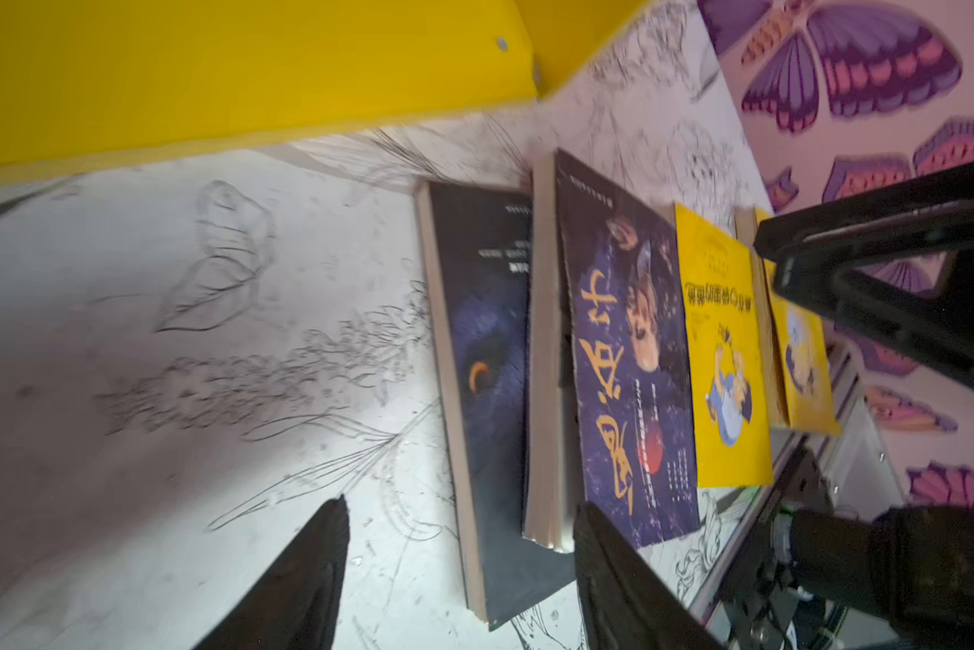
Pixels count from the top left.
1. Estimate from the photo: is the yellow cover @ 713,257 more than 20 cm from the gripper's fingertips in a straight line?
Yes.
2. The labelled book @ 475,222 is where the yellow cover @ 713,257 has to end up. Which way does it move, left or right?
Left.
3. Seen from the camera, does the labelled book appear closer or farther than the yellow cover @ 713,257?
Closer.
